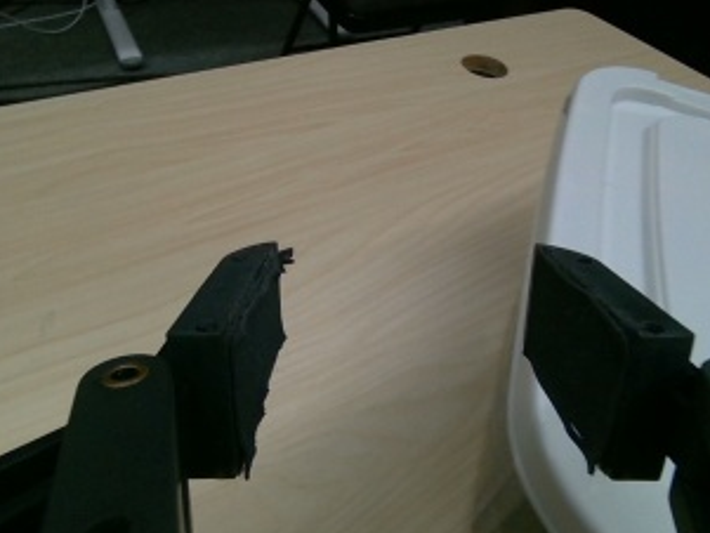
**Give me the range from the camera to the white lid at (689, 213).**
The depth is 8.3 inches.

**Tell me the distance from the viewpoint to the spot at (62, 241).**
12.3 inches.

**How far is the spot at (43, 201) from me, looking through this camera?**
Roughly 13.0 inches.

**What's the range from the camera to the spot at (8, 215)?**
The spot at (8, 215) sits about 12.6 inches away.

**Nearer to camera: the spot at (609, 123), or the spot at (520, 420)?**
That would be the spot at (520, 420).

